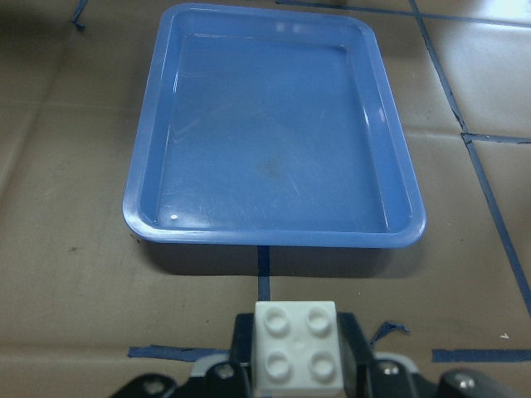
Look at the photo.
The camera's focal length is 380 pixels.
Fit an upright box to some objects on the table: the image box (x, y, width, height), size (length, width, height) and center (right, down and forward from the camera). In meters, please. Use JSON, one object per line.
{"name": "blue plastic tray", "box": [123, 4, 303, 243], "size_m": [0.328, 0.261, 0.033], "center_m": [0.007, -0.093, 0.415]}

